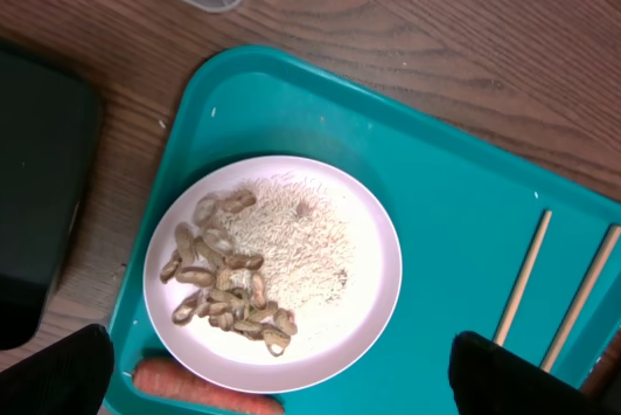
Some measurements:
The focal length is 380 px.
Question: The white bowl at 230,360: how far in front of the fingers, along the direction the hand points?
A: 7.5cm B: 53.8cm C: 14.5cm D: 27.9cm
Answer: C

Question: what sideways move puts the gripper in line with the thin wooden chopstick at 614,232?
A: right 28.1cm B: left 28.1cm
Answer: A

Question: How far left or right of the fingertips is the white bowl?
A: right 4.0cm B: left 4.0cm
Answer: B

Question: Looking down the gripper's axis, how far ahead of the tips is the thin wooden chopstick at 614,232?
A: 9.9cm B: 43.2cm C: 20.7cm
Answer: C

